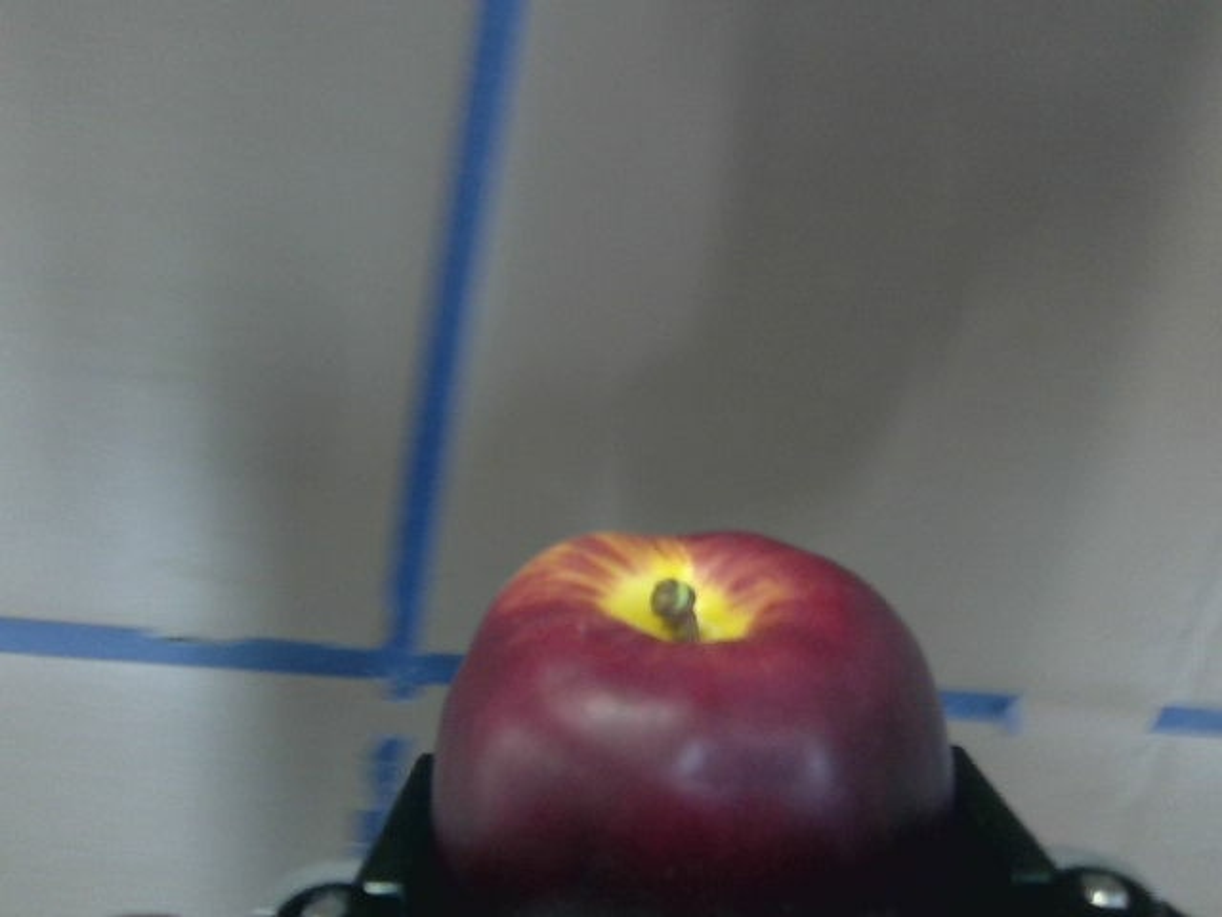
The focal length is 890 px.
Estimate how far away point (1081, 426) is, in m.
0.255
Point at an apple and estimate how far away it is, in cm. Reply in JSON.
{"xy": [694, 725], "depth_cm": 12.3}
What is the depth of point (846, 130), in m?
0.219
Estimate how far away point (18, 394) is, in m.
0.211
